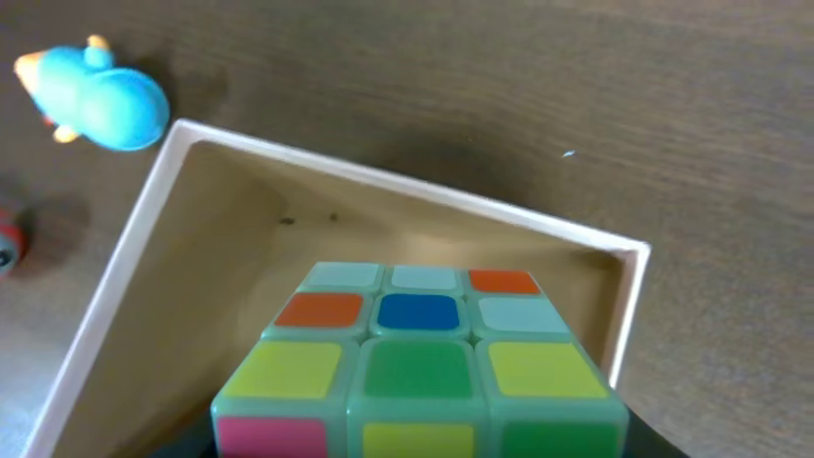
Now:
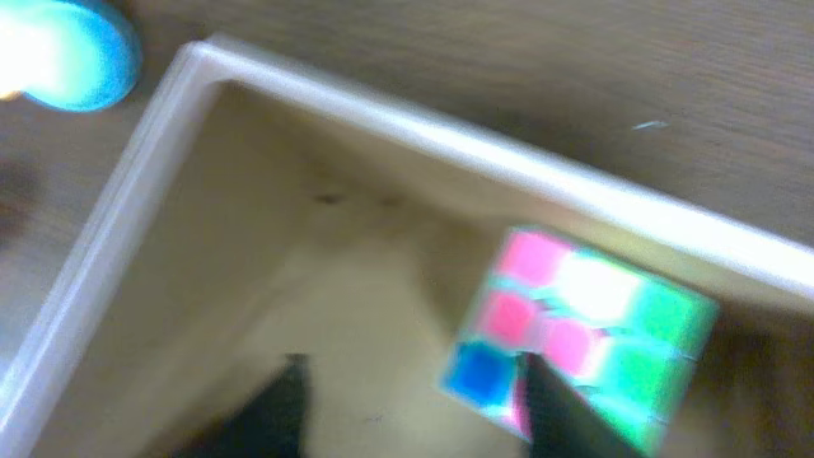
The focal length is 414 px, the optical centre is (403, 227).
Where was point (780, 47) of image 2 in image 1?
[661, 96]
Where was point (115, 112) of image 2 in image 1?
[151, 150]
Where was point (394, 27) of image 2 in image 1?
[374, 82]
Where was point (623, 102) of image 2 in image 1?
[548, 138]
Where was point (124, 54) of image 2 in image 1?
[162, 105]
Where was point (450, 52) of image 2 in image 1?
[417, 101]
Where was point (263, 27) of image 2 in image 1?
[271, 82]
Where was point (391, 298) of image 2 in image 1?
hidden
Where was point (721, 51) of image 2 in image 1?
[620, 99]
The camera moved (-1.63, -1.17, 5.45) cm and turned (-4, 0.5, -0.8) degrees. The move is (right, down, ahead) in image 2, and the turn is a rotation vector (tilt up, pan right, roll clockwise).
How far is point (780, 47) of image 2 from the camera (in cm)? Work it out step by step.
In image 1: (661, 96)
Lens distortion: small
Without the rotation = (661, 96) rotated by (4, -0.5, 0.8) degrees = (664, 68)
Disparity in x = 664 - 780 = -116 px
Pixels from centre = 664 - 403 = 261 px
Depth = (focal length * move right - pixels from centre * move ahead) / disparity = (414 * (-1.63) - 261 * 5.45) / (-116) = (-674.82 - 1422.45) / (-116) = -2097.27 / (-116) = 18.1 cm
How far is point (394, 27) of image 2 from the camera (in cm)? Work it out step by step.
In image 1: (374, 82)
Lens distortion: small
Without the rotation = (374, 82) rotated by (4, -0.5, 0.8) degrees = (372, 48)
Disparity in x = 372 - 394 = -22 px
Pixels from centre = 372 - 403 = -31 px
Depth = (focal length * move right - pixels from centre * move ahead) / disparity = (414 * (-1.63) - (-31) * 5.45) / (-22) = (-674.82 - (-168.95)) / (-22) = -505.87 / (-22) = 23.0 cm
